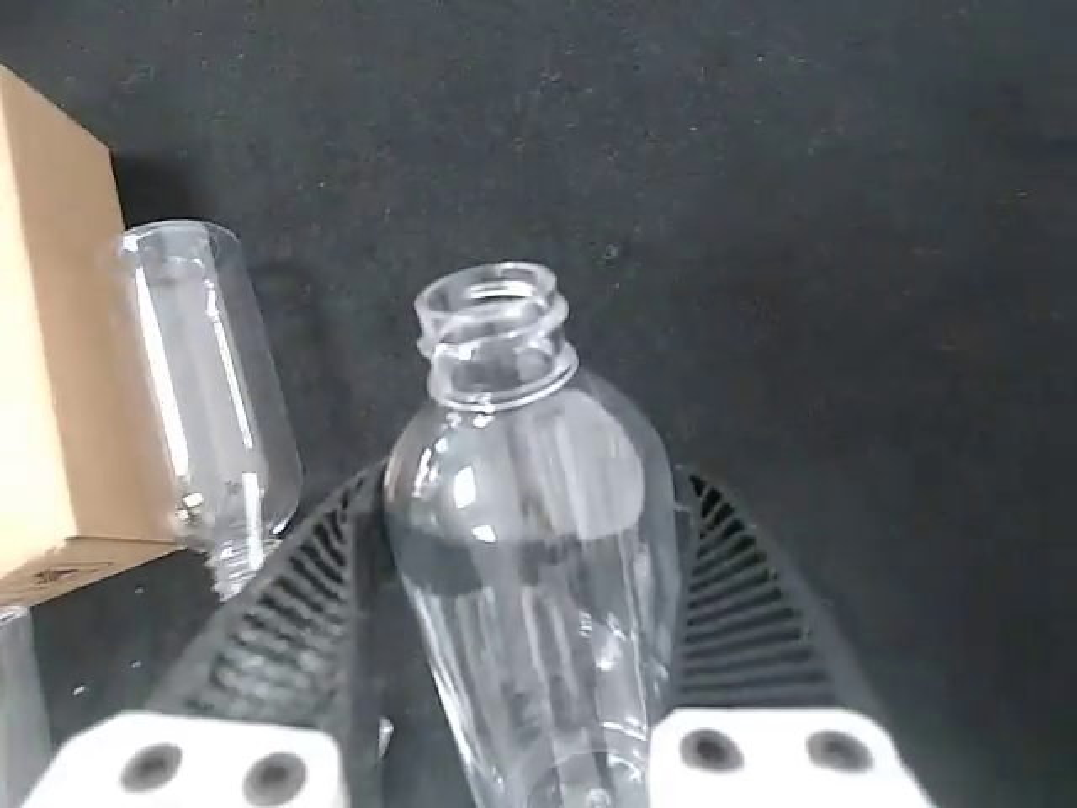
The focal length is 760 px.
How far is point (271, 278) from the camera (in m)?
0.257
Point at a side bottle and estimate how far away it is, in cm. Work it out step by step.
Pixel: (204, 406)
Opposite edges: (159, 417), (280, 391)
Span in the image = √((280 - 159)² + (417 - 391)²) = 124 px
Actual span ≈ 3.6 cm
Depth = focal length · actual span / span in the image = 760 · 3.6 / 124 = 22.1 cm
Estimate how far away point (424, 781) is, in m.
0.214
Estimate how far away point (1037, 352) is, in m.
0.209
